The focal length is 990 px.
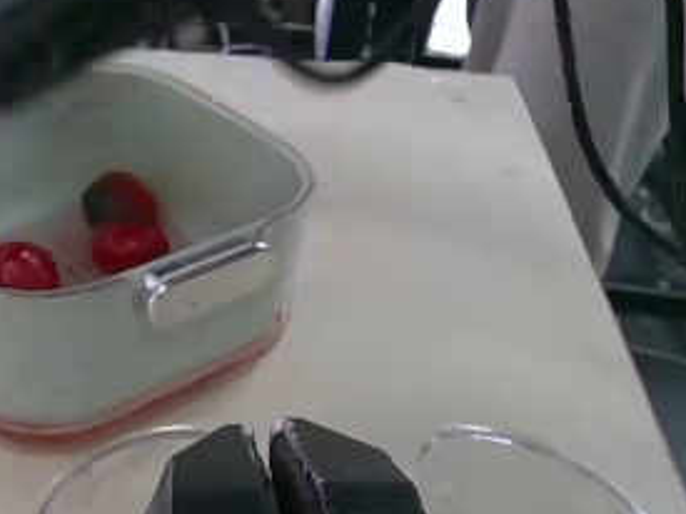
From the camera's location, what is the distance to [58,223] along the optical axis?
42.7 centimetres

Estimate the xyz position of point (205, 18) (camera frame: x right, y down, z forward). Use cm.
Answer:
(-3.8, -6.5, 27.7)

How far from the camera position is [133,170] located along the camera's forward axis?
44.0cm

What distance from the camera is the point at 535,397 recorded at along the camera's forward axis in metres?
0.39

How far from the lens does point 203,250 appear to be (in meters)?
0.32

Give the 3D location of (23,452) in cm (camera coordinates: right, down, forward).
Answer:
(-11.0, 6.7, 32.5)

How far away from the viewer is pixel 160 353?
32.9 centimetres

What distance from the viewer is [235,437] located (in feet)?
0.27

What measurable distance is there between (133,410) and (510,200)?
259 millimetres

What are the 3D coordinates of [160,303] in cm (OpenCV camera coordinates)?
(-5.6, 1.4, 30.4)

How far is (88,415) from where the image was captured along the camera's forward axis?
323 millimetres

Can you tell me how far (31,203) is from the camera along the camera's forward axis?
428mm

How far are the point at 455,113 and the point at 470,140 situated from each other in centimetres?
3.4

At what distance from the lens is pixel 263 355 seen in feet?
1.26
